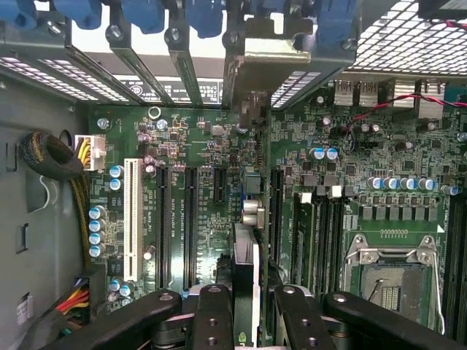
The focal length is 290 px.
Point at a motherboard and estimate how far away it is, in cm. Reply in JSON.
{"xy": [349, 203], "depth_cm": 21.8}
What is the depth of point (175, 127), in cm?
20.9
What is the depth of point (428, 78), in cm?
18.3
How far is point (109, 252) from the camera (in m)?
0.21
